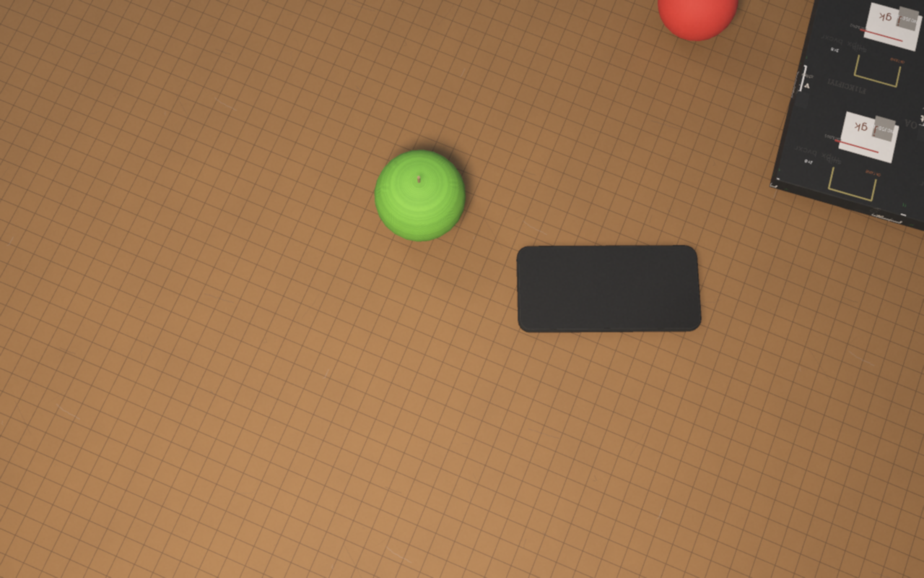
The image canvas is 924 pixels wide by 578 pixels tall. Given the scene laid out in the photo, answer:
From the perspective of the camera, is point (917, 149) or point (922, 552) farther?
point (917, 149)

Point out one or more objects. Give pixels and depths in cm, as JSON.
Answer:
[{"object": "phone", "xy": [608, 289], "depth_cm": 87.7}]

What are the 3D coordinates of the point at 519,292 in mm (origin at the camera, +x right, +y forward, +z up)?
(50, 875, -3)

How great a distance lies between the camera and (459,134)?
91.8cm

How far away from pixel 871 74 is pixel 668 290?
10.93 inches

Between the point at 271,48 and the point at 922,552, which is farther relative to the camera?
the point at 271,48

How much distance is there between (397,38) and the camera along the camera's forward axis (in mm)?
940

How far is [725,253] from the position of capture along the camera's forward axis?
0.895 metres

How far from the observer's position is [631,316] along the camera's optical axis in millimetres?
871

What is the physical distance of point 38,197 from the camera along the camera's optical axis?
2.946 ft

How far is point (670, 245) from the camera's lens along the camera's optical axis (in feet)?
2.917

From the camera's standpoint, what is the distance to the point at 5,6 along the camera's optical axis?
0.942 m

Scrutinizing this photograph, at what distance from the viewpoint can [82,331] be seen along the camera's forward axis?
2.853 feet

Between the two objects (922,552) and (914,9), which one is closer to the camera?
(922,552)

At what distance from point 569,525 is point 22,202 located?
0.555 meters

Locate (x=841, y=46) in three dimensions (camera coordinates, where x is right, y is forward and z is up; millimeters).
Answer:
(347, 923, 221)

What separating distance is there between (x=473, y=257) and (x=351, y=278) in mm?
108

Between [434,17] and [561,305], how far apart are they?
300 millimetres
